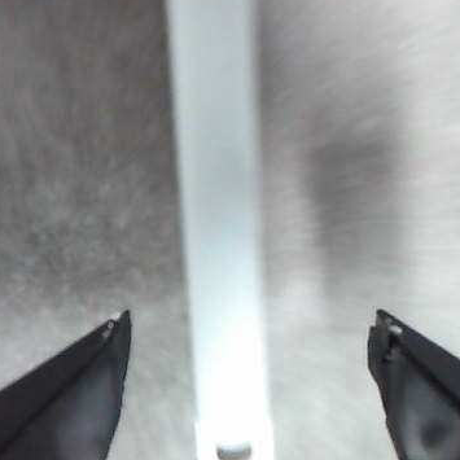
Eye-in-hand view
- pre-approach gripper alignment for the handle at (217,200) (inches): left: 0.4, up: 0.8
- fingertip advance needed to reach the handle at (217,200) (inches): 1.3
